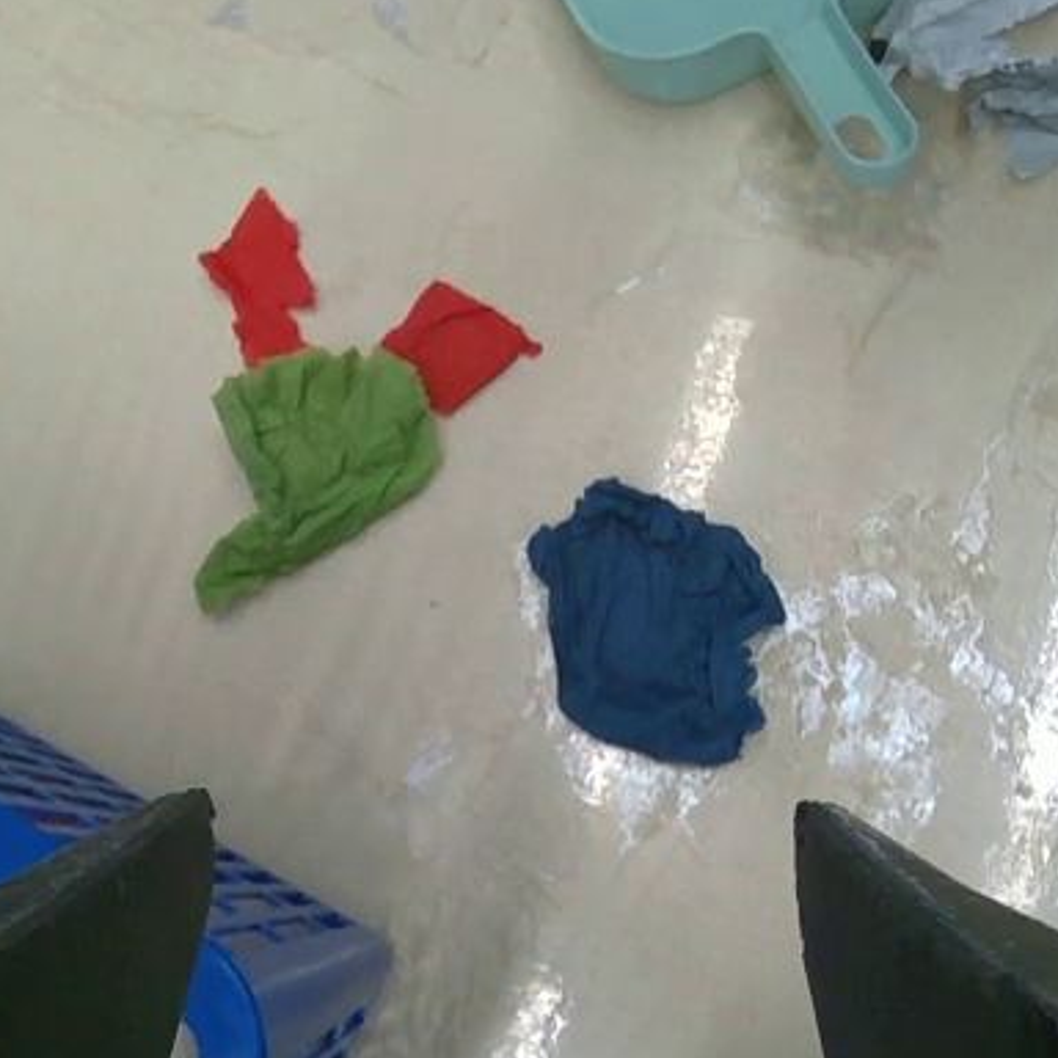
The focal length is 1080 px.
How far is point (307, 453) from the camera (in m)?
0.395
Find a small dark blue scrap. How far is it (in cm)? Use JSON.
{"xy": [659, 593], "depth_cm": 37.4}
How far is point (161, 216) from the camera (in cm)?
44.0
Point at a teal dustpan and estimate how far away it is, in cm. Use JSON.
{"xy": [679, 42], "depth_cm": 41.2}
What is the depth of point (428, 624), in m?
0.397
